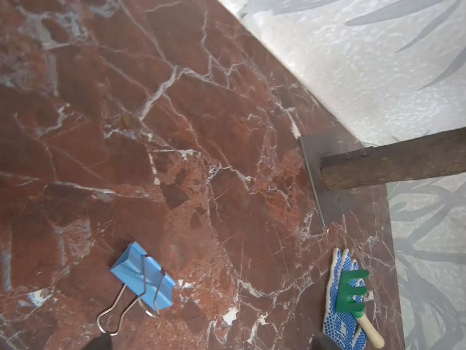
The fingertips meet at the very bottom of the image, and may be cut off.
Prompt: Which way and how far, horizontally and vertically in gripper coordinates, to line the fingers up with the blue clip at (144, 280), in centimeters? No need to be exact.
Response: 5 to the left; 4 down

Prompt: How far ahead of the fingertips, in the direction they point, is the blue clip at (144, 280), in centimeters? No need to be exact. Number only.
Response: 8

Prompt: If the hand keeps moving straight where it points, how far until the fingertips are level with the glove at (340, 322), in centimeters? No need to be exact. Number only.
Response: 21

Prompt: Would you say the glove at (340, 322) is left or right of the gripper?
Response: right

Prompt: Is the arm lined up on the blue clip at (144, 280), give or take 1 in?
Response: nope

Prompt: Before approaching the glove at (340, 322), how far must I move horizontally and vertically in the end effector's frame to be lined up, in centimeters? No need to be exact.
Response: 21 to the right; 24 down

